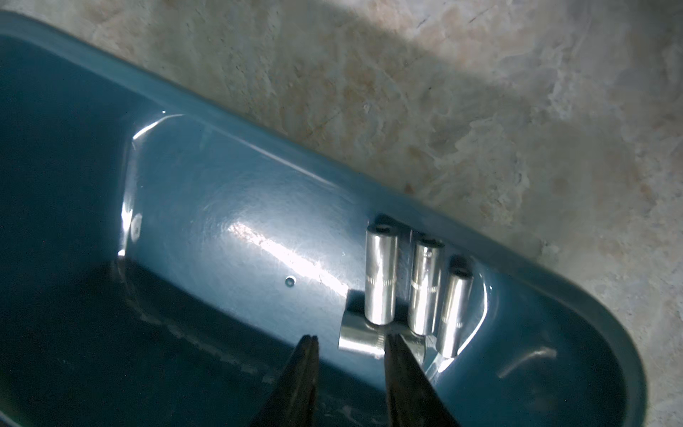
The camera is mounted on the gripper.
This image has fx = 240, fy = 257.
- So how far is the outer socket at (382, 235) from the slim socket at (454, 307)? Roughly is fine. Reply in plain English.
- The actual distance between the outer socket at (382, 235) and the slim socket at (454, 307) is close to 53 mm.
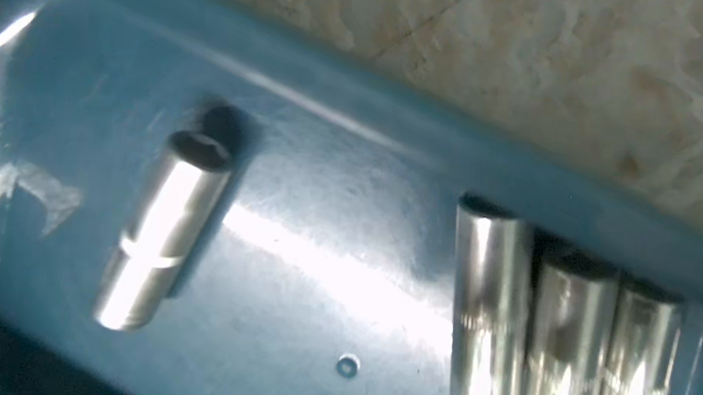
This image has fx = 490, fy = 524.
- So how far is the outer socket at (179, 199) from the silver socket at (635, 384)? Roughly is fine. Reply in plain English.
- The actual distance between the outer socket at (179, 199) and the silver socket at (635, 384) is close to 113 mm.
